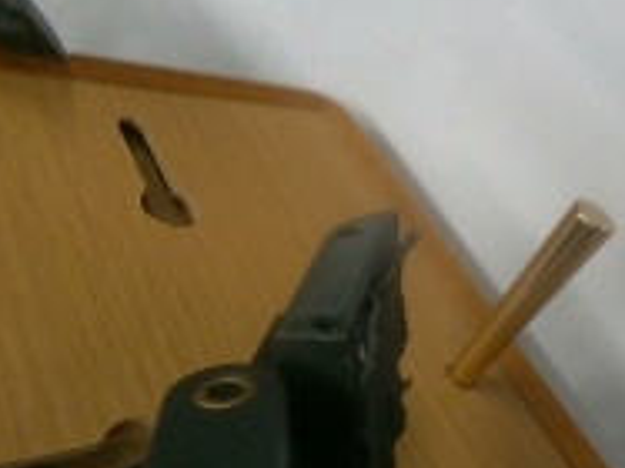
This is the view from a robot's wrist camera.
Question: I'm checking: the point at (349, 78) further than 10 cm from the camera?
Answer: Yes

Question: Which has the larger depth value, the point at (442, 386) or the point at (412, 208)?
Answer: The point at (412, 208)

Question: From the camera's point of view, which is nearer: the point at (41, 105) or the point at (529, 466)?
Answer: The point at (529, 466)

Question: Where along the depth axis is the point at (215, 309), counting from the camera? Roughly is fine.
Answer: 11 cm

Question: Along the viewing direction, how far away is the point at (148, 85)? Roughly is fine.
Answer: 16 cm

Question: distance the point at (442, 386) and the point at (41, 105)
Roughly is fine.
Answer: 9 cm

